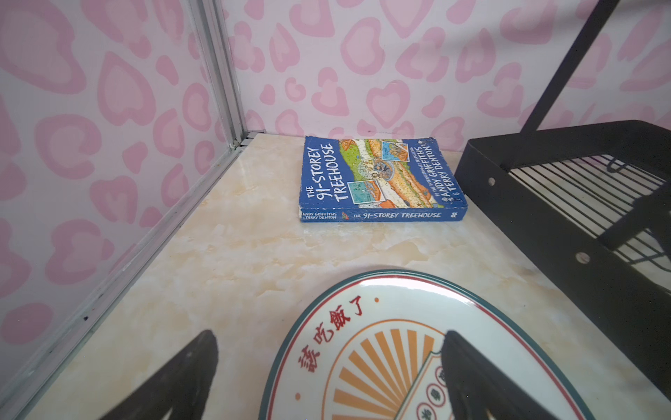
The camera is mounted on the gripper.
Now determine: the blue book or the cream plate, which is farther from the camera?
The blue book.

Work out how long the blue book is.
19.5 centimeters.

